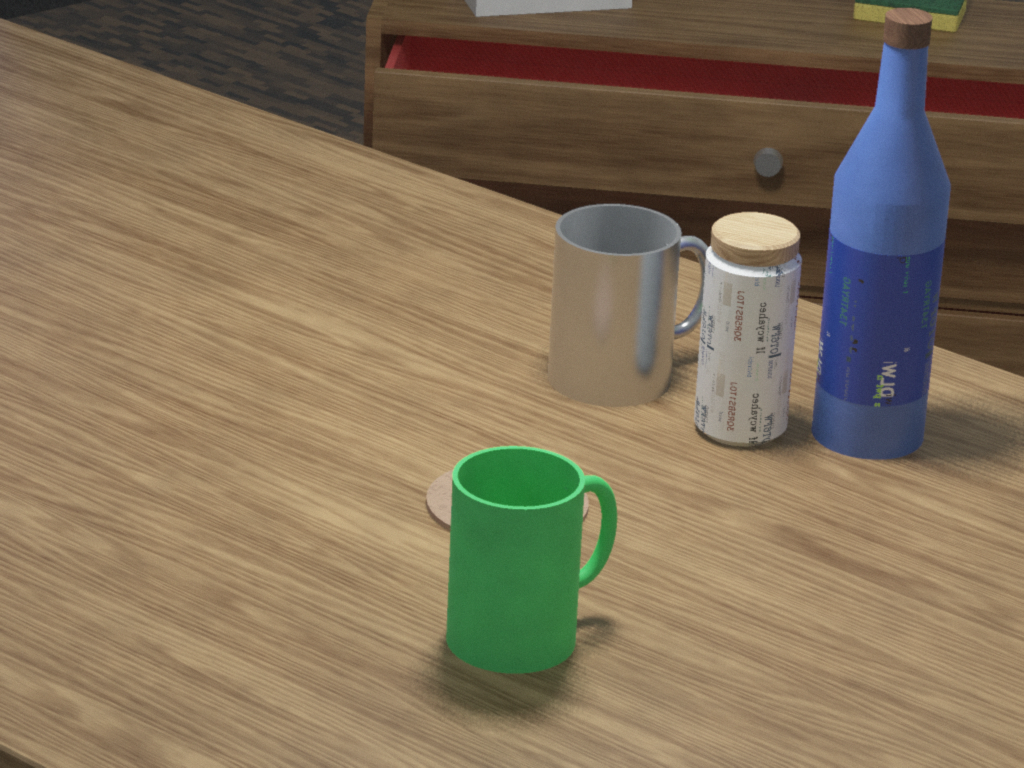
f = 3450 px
[request] how far between the mug located at x=520, y=557 and the jar located at x=748, y=329
[reply] The mug located at x=520, y=557 and the jar located at x=748, y=329 are 33 cm apart.
[request] Estimate the distance from the camera to the jar located at x=748, y=329.
[reply] The picture puts the jar located at x=748, y=329 at a depth of 227 cm.
[request] Report the depth value at point x=457, y=603.
[reply] The distance from the camera to point x=457, y=603 is 205 cm.
[request] What's the as-the-crow-flies distance from the bottle located at x=884, y=263 to point x=457, y=603?
[reply] The vector from the bottle located at x=884, y=263 to point x=457, y=603 has a length of 40 cm.
[request] Let me know the depth of the mug located at x=520, y=557.
[reply] The mug located at x=520, y=557 is at a depth of 201 cm.
[request] distance point x=132, y=582 and point x=369, y=345
[reply] The Euclidean distance from point x=132, y=582 to point x=369, y=345 measures 37 cm.
[request] Is point x=132, y=582 less than 100 cm away from where the picture was taken? (Y/N)
[reply] N
